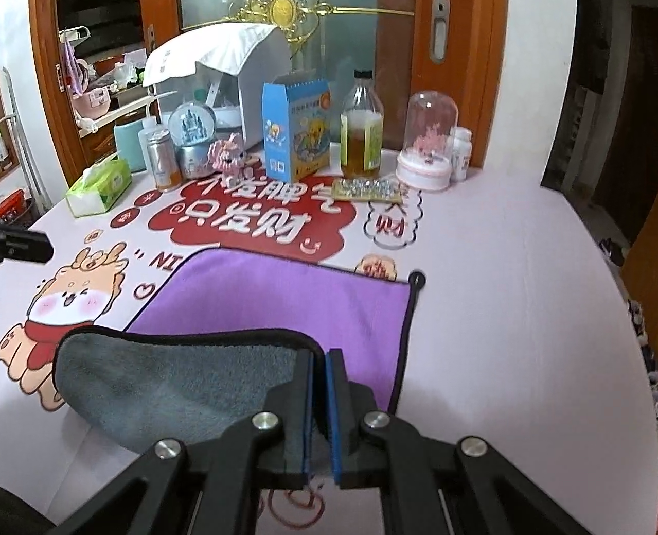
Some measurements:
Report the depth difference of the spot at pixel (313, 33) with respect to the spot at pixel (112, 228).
~12.5 cm
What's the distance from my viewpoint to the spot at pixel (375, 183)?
~52.5 cm
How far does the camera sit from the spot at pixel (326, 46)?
~59.9 cm
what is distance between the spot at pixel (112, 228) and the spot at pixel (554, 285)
~70.5 cm
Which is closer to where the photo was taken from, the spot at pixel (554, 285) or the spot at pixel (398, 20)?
the spot at pixel (554, 285)
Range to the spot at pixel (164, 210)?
~48.6 cm
